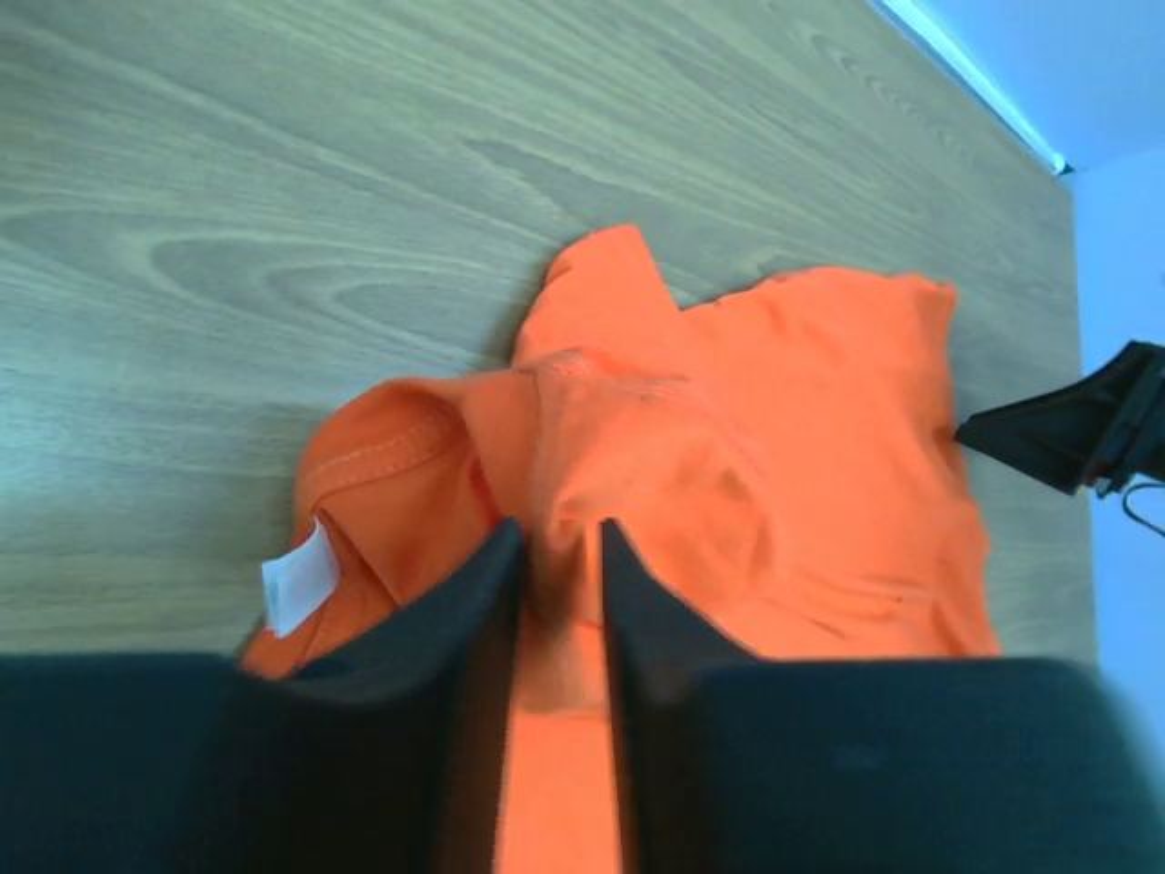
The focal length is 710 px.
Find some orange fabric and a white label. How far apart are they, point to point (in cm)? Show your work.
Orange fabric: at (761, 432), depth ≈ 38.1 cm
White label: at (301, 578), depth ≈ 21.6 cm
Offset in the image plane ≈ 18.6 cm
Depth offset = 38.1 − 21.6 = 16.5 cm
Straight-line distance = √(offset in the image plane² + depth offset²) = √(18.6² + 16.5²) = 24.9 cm
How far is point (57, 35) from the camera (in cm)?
20.2
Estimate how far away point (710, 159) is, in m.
0.385
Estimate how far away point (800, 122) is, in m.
0.443
